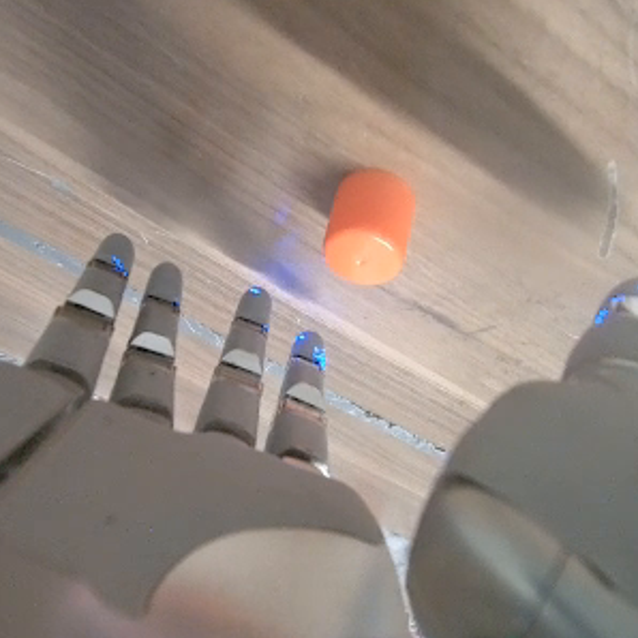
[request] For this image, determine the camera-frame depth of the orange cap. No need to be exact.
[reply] 143 millimetres from the camera.
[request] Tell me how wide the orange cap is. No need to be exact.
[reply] Best guess: 25 millimetres.
